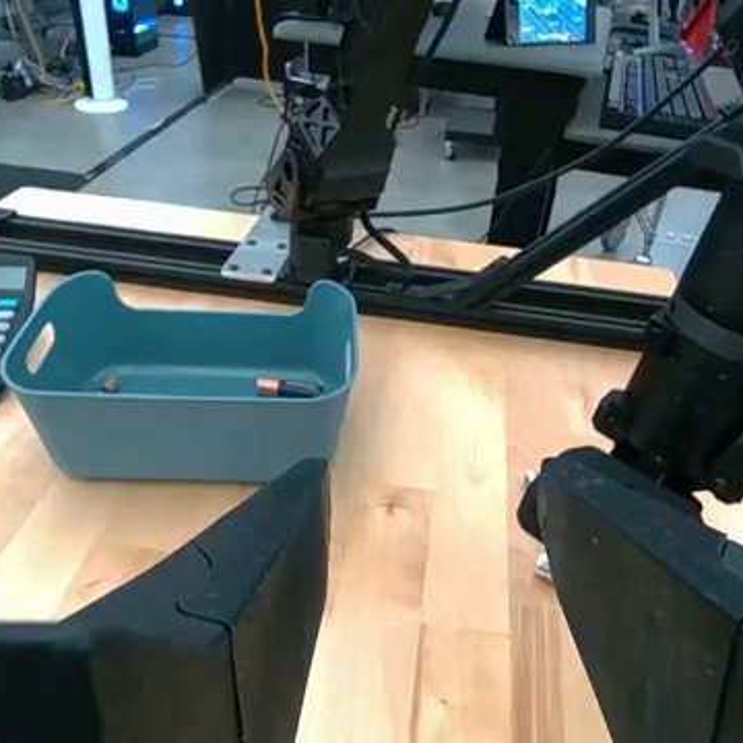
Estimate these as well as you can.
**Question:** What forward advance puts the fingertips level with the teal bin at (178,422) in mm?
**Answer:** roughly 246 mm

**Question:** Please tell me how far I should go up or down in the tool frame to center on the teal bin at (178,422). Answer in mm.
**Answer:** down 95 mm

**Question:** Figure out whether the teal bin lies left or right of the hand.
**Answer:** left

